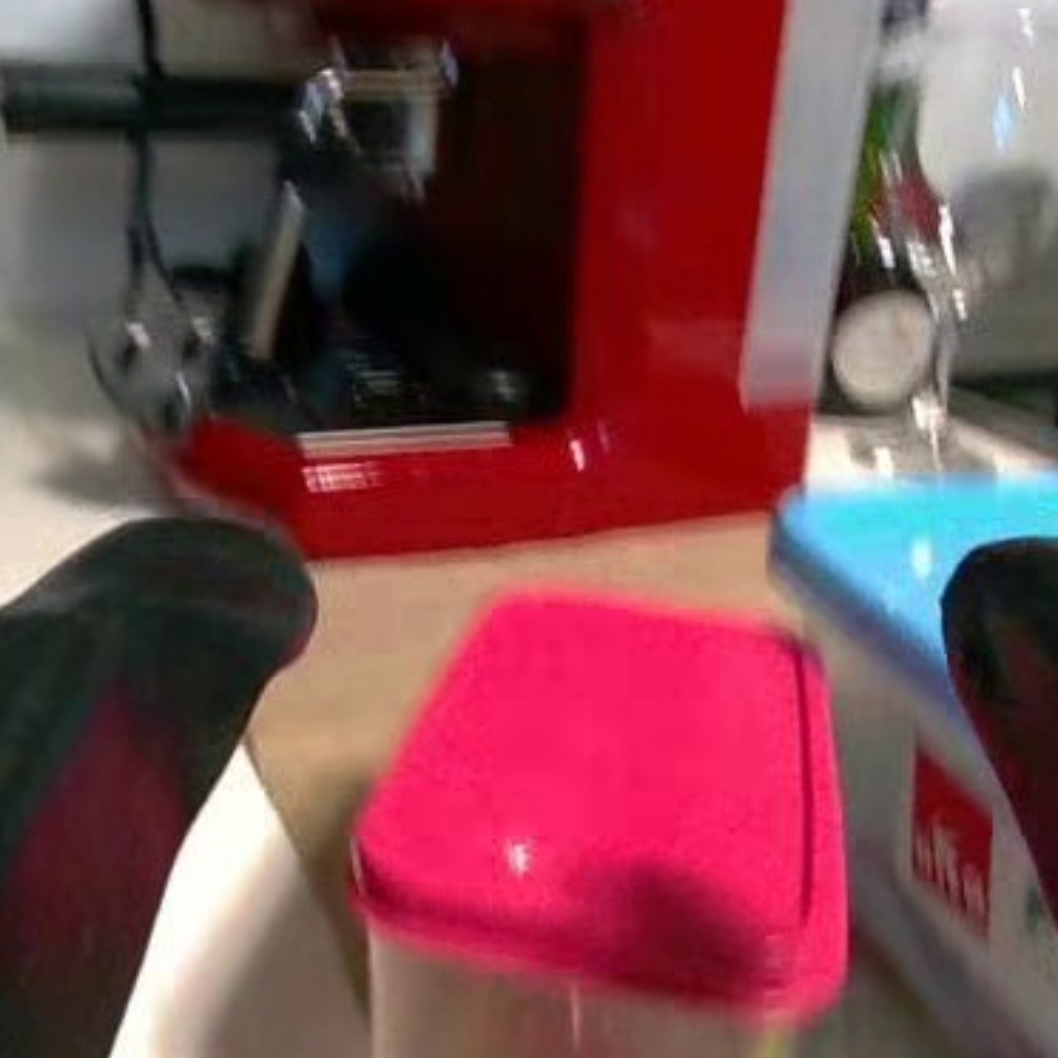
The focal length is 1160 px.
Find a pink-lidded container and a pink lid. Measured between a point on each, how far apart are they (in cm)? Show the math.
Pink-lidded container: pixel (601, 863), depth ≈ 14.8 cm
Pink lid: pixel (610, 797), depth ≈ 16.1 cm
Gap across the image ≈ 0.5 cm
Depth gap = 16.1 − 14.8 = 1.3 cm
Total distance = √(gap across the image² + depth gap²) = √(0.5² + 1.3²) = 1.4 cm
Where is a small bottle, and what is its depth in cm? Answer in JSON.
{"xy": [880, 342], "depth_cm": 55.9}
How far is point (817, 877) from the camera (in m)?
0.146
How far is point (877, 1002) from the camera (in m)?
0.206
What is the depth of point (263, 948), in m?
0.214
